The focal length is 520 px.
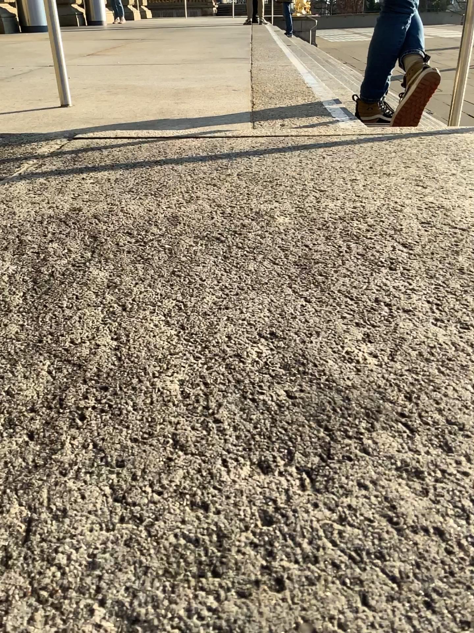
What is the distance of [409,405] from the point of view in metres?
0.44

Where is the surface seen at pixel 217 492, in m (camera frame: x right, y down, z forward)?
(-0.01, 0.13, 0.37)

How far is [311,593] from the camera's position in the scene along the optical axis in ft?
1.01

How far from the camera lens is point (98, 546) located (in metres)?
0.34

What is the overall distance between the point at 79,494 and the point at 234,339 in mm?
218

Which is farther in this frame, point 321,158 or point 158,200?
point 321,158

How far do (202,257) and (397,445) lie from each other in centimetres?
37

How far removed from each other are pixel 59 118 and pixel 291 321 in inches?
62.5

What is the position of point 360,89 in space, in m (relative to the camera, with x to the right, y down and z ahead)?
(0.49, -0.86, 2.05)

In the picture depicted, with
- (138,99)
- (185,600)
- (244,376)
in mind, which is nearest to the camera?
(185,600)

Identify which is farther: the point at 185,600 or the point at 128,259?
the point at 128,259

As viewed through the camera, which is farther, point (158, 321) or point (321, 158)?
point (321, 158)

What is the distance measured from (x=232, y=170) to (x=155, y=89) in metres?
1.67

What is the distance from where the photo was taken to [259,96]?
2.26 m

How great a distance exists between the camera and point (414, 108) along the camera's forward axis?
188 centimetres

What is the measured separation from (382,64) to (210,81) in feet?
3.24

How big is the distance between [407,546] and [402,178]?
792mm

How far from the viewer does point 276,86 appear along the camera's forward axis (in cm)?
255

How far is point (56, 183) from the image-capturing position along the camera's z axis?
3.30ft

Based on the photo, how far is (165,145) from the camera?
1327 millimetres

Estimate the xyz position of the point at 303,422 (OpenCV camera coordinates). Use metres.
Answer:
(0.05, 0.09, 0.42)

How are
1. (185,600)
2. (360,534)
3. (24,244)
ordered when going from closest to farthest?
(185,600) < (360,534) < (24,244)

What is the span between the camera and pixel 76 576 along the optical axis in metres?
0.32
